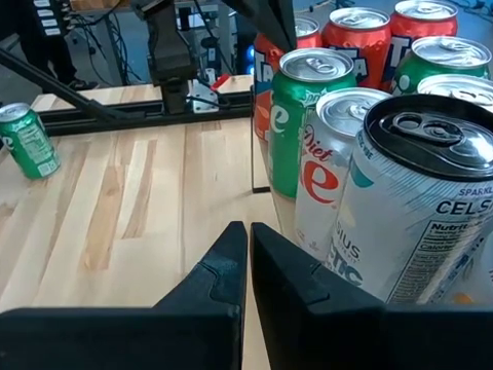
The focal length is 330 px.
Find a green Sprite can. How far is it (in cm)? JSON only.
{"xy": [313, 73], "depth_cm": 23.5}
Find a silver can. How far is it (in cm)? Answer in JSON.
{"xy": [332, 126], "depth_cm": 18.8}
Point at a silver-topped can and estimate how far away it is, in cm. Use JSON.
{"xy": [471, 88], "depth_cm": 20.9}
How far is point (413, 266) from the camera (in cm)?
13.5
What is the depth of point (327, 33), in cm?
31.3
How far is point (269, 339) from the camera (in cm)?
8.2
